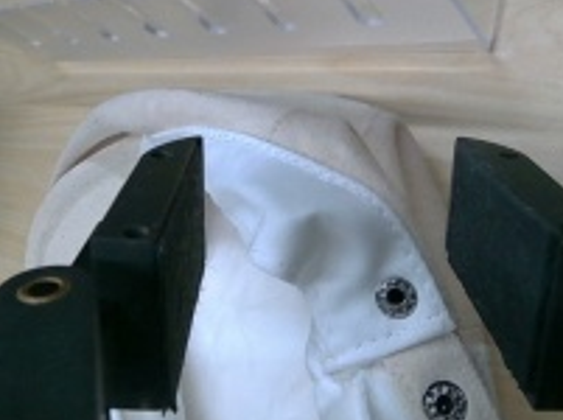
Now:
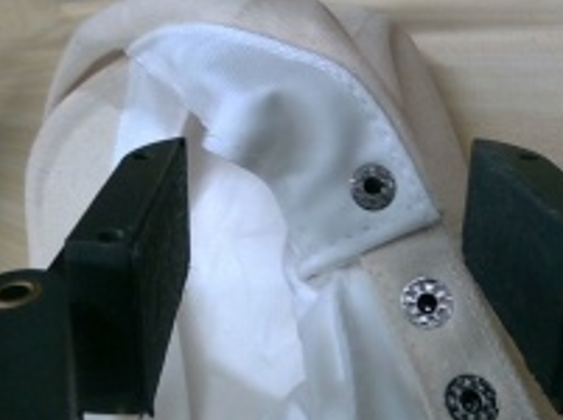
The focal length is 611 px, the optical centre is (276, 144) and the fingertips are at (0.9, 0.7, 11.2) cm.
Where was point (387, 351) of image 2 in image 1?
out of view
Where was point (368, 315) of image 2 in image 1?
[392, 413]
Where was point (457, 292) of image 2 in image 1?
[471, 395]
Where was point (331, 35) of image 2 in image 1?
[359, 157]
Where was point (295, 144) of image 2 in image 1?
[327, 255]
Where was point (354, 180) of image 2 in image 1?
[379, 290]
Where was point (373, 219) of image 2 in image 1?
[396, 327]
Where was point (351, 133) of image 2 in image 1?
[379, 249]
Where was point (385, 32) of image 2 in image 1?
[391, 133]
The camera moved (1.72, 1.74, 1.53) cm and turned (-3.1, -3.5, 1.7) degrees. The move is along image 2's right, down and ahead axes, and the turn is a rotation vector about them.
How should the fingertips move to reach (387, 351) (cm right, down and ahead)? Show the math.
In image 1: out of view, so can't triangulate
Depth ~ 11.2 cm
Right of the camera = (x - centre x) * depth / focal length = (387 - 276) * 11.2 / 611 = 2.0 cm
Down from the camera = (y - centre y) * depth / focal length = (351 - 144) * 11.2 / 611 = 3.8 cm
From the fingertips = (right, down, depth) - fingertips = (2.0, 3.8, 11.2) - (0.9, 0.7, 11.2) = (1.1, 3.1, 0.0) cm
If I closed now, would that point be between the fingertips? no
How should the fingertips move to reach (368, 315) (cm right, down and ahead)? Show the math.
In image 1: (392, 413)
Lens distortion: small
With the camera's turn undone = (392, 413) rotated by (3.1, 3.5, -1.7) degrees = (436, 374)
Shift in x = 436 - 368 = 68 px
Pixels from centre = 436 - 276 = 160 px
Depth = (focal length * move right - pixels from centre * move ahead) / shift = (611 * 1.72 - 160 * 1.53) / 68 = (1050.92 - 244.8) / 68 = 806.12 / 68 = 11.9 cm
Right of the camera = (x - centre x) * depth / focal length = (368 - 276) * 11.9 / 611 = 1.8 cm
Down from the camera = (y - centre y) * depth / focal length = (315 - 144) * 11.9 / 611 = 3.3 cm
From the fingertips = (right, down, depth) - fingertips = (1.8, 3.3, 11.9) - (0.9, 0.7, 11.2) = (0.9, 2.6, 0.7) cm
If I closed now, would that point be between the fingertips? no
